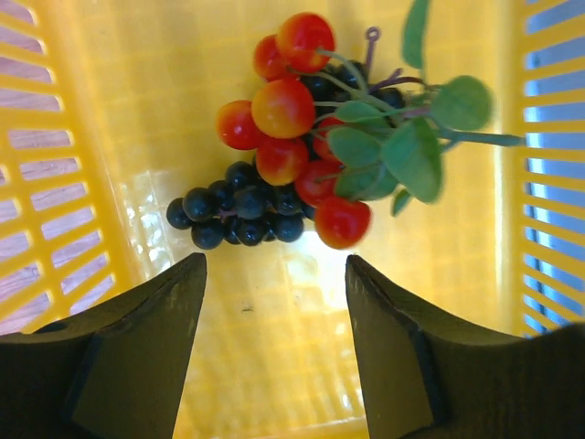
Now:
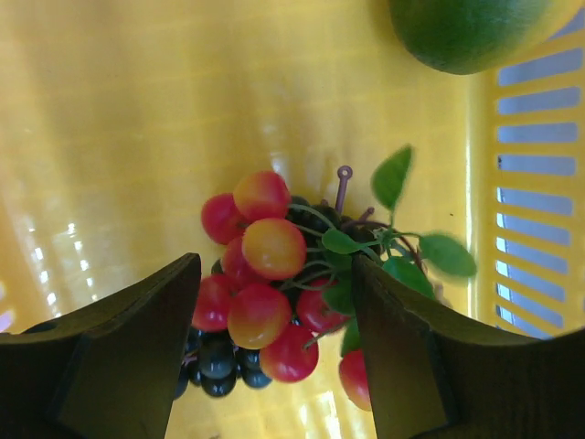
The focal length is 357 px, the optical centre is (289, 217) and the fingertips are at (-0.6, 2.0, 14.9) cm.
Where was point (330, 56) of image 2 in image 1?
out of view
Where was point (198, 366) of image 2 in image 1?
[234, 214]
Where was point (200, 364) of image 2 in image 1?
[236, 209]
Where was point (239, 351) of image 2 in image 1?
[268, 190]
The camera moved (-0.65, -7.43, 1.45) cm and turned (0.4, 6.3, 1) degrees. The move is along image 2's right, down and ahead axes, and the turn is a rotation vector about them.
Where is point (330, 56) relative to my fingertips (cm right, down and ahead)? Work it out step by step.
In image 1: out of view, so can't triangulate
Estimated depth ~ 17.5 cm
Right of the camera = (x - centre x) * depth / focal length = (330 - 289) * 17.5 / 357 = 2.0 cm
Down from the camera = (y - centre y) * depth / focal length = (56 - 217) * 17.5 / 357 = -7.9 cm
Offset = (right, down, depth) - fingertips = (2.0, -7.9, 17.5) - (-0.6, 2.0, 14.9) = (2.6, -9.9, 2.6) cm
Is that point where the fingertips would close? no
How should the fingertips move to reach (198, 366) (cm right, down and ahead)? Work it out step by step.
In image 1: (234, 214)
Lens distortion: small
Corrected for the turn = (234, 214) rotated by (-0.4, -6.3, -1) degrees = (193, 218)
Shift in y = 218 - 366 = -148 px
Pixels from centre = 218 - 217 = 1 px
Depth = (focal length * move down - pixels from centre * move ahead) / shift = (357 * (-7.43) - 1 * 1.45) / (-148) = (-2652.51 - 1.45) / (-148) = -2653.96 / (-148) = 17.9 cm
Right of the camera = (x - centre x) * depth / focal length = (198 - 289) * 17.9 / 357 = -4.6 cm
Down from the camera = (y - centre y) * depth / focal length = (366 - 217) * 17.9 / 357 = 7.5 cm
Offset = (right, down, depth) - fingertips = (-4.6, 7.5, 17.9) - (-0.6, 2.0, 14.9) = (-4.0, 5.5, 3.0) cm
Is that point where the fingertips would close? no
